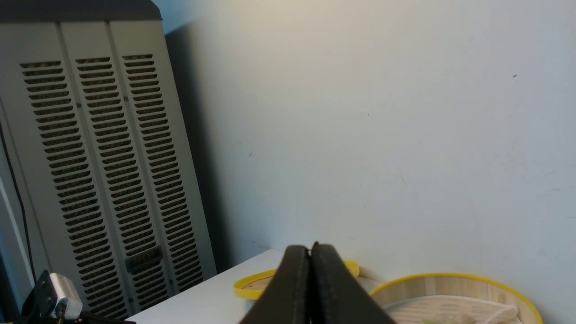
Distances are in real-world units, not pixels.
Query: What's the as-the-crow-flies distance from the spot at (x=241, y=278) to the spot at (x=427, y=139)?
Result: 59.0 cm
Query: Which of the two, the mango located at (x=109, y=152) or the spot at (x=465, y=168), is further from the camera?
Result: not in frame
